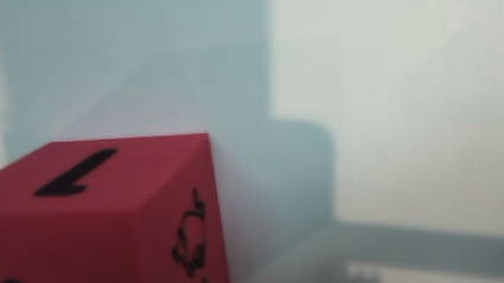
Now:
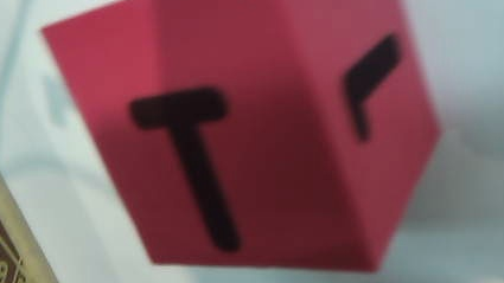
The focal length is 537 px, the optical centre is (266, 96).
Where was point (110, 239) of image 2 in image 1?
out of view
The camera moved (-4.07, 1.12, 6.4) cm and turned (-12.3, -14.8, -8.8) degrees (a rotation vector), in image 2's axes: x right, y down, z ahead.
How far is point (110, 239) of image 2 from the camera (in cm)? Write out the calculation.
Same point in image 1: out of view, so can't triangulate
Depth by eye: about 19.8 cm
